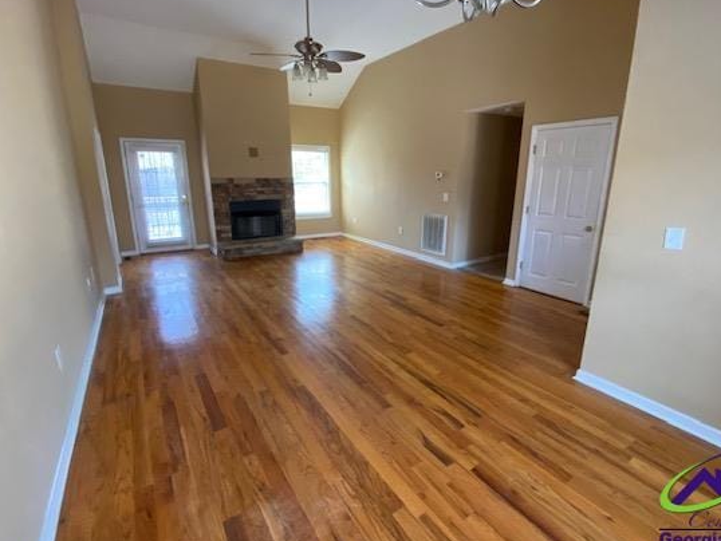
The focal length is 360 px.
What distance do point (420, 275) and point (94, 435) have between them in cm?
400

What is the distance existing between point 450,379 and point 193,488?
1676 millimetres

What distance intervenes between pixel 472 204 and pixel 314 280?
2.62m

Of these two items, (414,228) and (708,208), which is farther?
(414,228)

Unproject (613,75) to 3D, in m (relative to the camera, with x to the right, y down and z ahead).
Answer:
(2.39, -1.85, 3.30)

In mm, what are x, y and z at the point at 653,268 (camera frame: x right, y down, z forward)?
(1727, -17, 2102)

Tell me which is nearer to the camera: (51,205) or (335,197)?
(51,205)

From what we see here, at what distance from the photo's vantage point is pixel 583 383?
2.50 metres

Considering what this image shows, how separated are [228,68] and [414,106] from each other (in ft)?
10.1

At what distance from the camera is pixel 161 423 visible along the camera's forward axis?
213cm

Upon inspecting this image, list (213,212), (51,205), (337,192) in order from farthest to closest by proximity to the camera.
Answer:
(337,192)
(213,212)
(51,205)

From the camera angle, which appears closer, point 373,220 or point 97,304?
point 97,304

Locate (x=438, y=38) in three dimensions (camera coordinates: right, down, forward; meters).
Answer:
(1.11, -3.30, 4.92)

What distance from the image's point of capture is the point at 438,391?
2.42 metres

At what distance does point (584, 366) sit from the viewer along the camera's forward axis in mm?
2514

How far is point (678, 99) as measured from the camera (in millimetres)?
1855

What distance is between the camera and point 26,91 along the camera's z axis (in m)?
2.08

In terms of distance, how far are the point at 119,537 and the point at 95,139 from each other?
424 cm

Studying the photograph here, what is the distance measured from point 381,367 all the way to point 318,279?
2456 mm

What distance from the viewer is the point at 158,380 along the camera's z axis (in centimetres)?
255

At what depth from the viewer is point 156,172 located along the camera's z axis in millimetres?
6508

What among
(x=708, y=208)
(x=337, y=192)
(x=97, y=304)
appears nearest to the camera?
(x=708, y=208)

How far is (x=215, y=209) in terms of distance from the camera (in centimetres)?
610
